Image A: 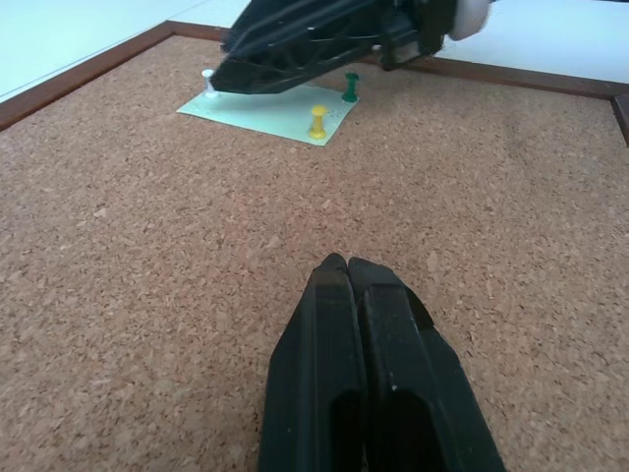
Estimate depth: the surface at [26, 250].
4.6in
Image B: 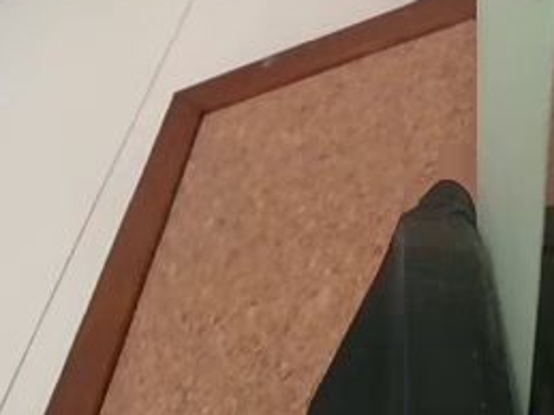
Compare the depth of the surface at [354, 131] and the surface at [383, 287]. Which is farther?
the surface at [354, 131]
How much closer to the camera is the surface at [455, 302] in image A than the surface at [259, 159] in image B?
5.9in
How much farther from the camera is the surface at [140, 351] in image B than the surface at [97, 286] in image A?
4.7in
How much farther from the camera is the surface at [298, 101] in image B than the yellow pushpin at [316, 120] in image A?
4.2in
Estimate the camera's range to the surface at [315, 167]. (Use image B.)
9.4in
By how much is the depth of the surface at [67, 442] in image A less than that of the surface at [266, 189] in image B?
6.5in
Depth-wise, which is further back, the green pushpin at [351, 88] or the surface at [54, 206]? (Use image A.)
the green pushpin at [351, 88]
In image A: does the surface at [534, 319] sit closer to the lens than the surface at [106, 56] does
yes
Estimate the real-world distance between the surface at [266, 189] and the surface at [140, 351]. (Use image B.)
2.2in
